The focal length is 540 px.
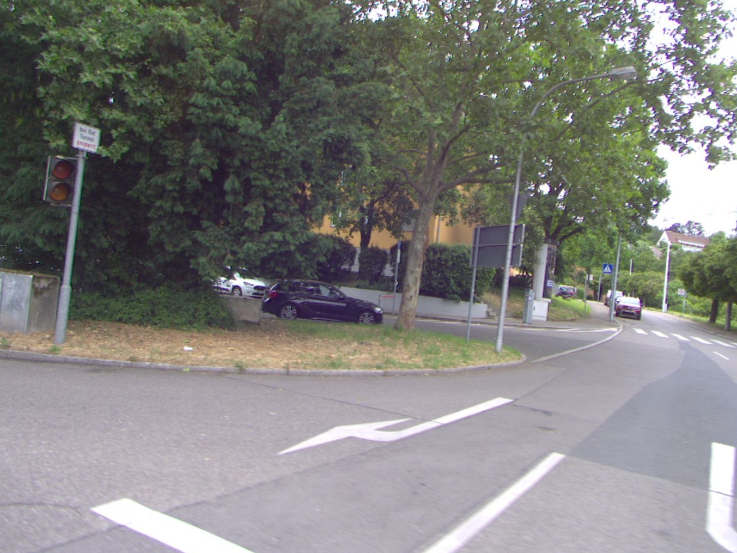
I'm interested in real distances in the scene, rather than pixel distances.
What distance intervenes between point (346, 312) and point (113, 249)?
7992 mm

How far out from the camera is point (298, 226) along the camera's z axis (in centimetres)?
1071

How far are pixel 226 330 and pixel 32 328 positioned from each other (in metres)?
3.85

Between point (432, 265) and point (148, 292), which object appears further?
point (432, 265)

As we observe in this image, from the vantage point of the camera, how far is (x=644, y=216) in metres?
32.3

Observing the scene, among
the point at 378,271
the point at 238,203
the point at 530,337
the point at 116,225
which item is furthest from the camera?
the point at 378,271

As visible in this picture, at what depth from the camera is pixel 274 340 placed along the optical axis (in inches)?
472

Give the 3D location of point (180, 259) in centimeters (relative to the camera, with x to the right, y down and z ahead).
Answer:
(-410, -36, 1180)

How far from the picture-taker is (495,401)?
8.33m

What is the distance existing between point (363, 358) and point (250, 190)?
4229 millimetres

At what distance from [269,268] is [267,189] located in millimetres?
2077

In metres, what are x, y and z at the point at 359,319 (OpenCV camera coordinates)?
(-0.31, 1.42, 18.41)

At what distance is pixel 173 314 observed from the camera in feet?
38.7

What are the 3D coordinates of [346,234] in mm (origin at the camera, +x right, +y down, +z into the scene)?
(-1442, -2676, 35978)

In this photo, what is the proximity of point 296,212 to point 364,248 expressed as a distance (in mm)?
19753

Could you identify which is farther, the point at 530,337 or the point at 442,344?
the point at 530,337

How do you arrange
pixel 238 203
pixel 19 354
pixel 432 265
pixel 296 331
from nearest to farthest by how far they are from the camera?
pixel 19 354 → pixel 238 203 → pixel 296 331 → pixel 432 265

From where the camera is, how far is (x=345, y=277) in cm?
3200

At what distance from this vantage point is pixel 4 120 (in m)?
10.4

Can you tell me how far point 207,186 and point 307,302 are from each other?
7087 mm

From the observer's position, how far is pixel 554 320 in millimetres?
30465

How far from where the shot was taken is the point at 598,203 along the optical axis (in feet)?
55.0
